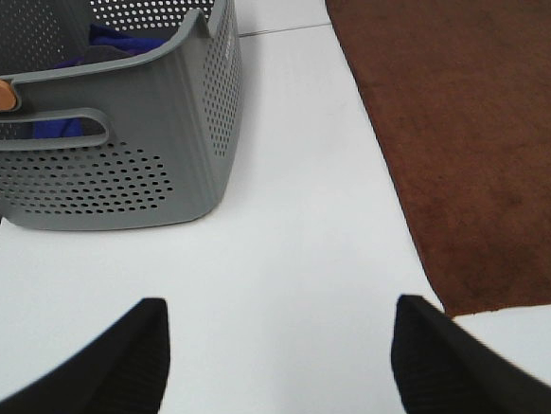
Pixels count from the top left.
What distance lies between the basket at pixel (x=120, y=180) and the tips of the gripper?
Around 32 centimetres
